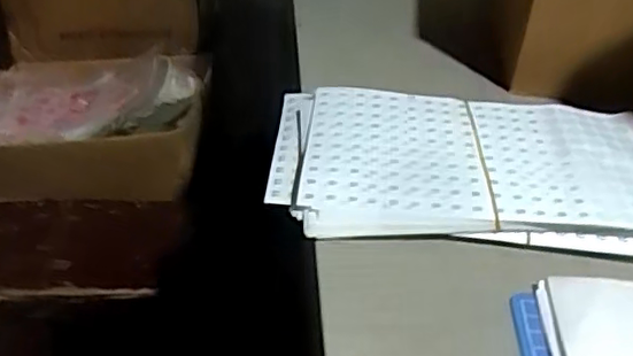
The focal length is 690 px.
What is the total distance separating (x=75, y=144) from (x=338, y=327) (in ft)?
2.066

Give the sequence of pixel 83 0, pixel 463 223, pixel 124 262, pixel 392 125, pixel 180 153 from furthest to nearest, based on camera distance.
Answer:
1. pixel 83 0
2. pixel 180 153
3. pixel 124 262
4. pixel 392 125
5. pixel 463 223

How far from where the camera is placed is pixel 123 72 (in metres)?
1.025

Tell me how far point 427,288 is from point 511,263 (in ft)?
0.172

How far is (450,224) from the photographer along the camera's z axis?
375mm

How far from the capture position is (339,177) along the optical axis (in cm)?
39.3

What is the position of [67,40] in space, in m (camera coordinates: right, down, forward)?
(-0.378, -0.210, 1.065)

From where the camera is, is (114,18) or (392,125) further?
(114,18)

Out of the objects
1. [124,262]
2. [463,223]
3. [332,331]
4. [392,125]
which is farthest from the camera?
[124,262]

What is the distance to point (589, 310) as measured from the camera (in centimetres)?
33.5

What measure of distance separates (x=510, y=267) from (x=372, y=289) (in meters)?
0.077

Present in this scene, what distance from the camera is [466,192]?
1.264ft

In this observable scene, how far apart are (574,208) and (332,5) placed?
52.3 cm

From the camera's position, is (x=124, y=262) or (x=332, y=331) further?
(x=124, y=262)

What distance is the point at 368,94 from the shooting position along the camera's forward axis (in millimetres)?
462

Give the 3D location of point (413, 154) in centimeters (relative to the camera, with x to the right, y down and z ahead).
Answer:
(5.8, -1.4, 40.5)

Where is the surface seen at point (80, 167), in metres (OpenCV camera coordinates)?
(-0.293, -0.014, 0.877)

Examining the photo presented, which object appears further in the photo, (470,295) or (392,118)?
(392,118)

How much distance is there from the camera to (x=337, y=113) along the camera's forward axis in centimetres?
44.8

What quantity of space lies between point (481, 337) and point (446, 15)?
513 millimetres

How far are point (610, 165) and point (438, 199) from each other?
0.116 meters

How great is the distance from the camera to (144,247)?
2.469 ft

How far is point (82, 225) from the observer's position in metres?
0.788
